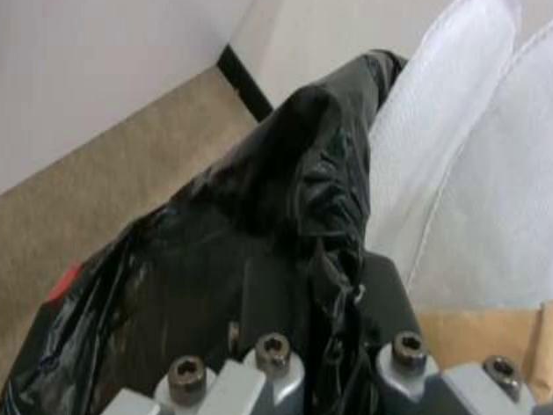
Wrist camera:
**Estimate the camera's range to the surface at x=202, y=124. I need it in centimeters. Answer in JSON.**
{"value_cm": 88.5}

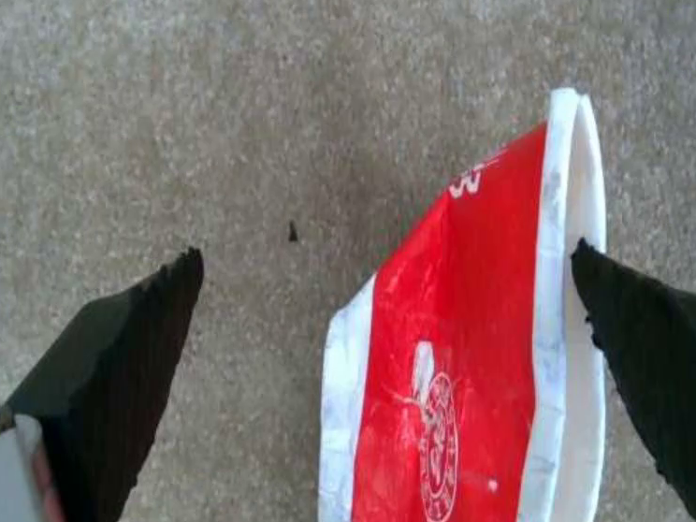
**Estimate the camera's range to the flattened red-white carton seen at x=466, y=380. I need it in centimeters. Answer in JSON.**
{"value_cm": 13.6}

